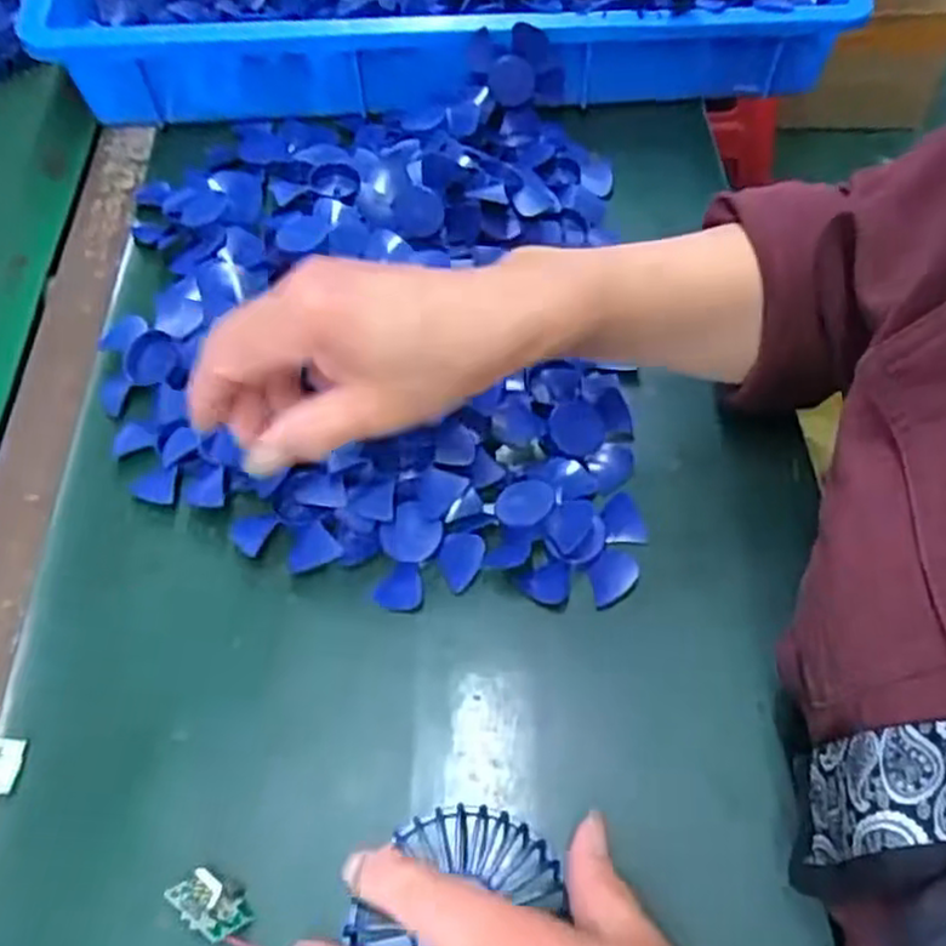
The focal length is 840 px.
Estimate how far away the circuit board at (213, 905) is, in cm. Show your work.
Endpoints: (191, 870), (240, 937)
True size ≈ 3.2 cm
Apparent size = √((240 - 191)² + (937 - 870)²) = 83 px
Depth = focal length · true size / apparent size = 840 · 3.2 / 83 = 32.4 cm
